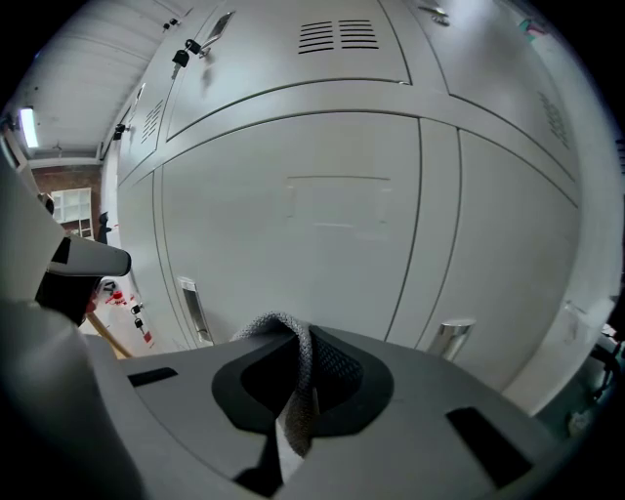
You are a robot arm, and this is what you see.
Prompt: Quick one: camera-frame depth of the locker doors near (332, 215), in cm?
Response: 9.2 centimeters or so.

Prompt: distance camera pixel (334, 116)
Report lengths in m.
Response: Its depth is about 0.076 meters.

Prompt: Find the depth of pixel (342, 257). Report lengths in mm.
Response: 98 millimeters, roughly.

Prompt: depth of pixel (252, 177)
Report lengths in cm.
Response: I'd estimate 9.8 centimeters.

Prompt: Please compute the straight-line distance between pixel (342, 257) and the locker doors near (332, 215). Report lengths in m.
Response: I'd say 0.028 meters.

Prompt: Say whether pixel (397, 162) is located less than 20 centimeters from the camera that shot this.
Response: Yep.

